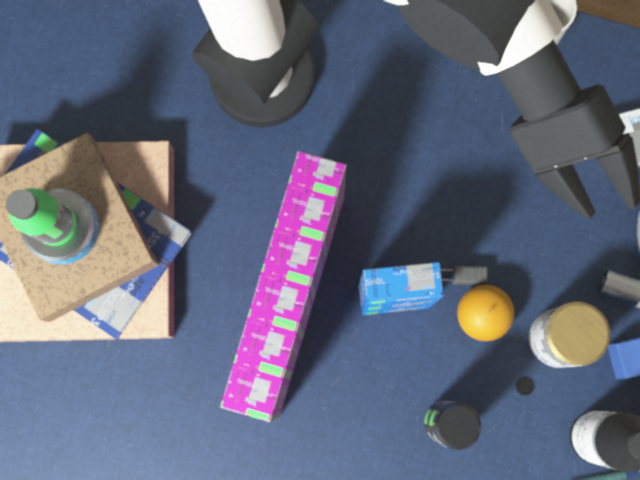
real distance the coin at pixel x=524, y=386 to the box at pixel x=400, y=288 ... 0.9ft.
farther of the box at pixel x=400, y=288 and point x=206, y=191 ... Point x=206, y=191.
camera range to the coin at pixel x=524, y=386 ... 4.1ft.
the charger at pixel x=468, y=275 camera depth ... 4.1ft.
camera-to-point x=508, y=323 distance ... 4.0ft.
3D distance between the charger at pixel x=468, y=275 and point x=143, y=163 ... 1.4ft.
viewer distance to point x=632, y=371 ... 4.0ft.
